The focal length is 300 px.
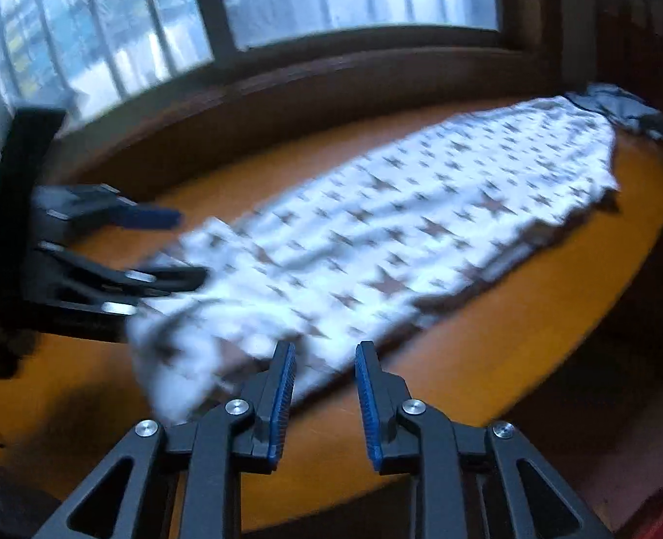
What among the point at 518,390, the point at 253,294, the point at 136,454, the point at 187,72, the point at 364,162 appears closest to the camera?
the point at 136,454

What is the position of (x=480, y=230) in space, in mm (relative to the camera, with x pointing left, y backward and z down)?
(-112, -203, -29)

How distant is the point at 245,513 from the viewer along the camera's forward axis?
110 mm

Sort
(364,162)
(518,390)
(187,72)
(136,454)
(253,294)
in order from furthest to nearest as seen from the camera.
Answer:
1. (187,72)
2. (364,162)
3. (253,294)
4. (518,390)
5. (136,454)

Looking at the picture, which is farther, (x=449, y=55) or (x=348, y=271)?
(x=449, y=55)

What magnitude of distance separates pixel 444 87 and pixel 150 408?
589 millimetres

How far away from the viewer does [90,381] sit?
17.5 cm

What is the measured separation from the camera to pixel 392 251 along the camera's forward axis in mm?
209

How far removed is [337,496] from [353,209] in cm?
20.4

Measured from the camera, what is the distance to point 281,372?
9.7cm

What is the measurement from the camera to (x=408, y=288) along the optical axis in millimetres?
182

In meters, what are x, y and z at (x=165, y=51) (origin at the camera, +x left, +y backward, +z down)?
(0.310, -0.387, -0.415)

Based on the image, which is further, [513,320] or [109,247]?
[109,247]

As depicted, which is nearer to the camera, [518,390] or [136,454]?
[136,454]

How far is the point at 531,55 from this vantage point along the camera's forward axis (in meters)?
0.416

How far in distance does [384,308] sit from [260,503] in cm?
13.1

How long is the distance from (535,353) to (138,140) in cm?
49.1

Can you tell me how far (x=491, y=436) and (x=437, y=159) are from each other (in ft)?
0.891

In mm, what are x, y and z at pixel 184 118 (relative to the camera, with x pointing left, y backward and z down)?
(200, -336, -207)

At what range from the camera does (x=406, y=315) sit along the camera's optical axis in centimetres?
16.7

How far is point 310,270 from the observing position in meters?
0.208

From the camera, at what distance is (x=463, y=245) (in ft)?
0.646

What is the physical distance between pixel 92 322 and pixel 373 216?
0.693ft
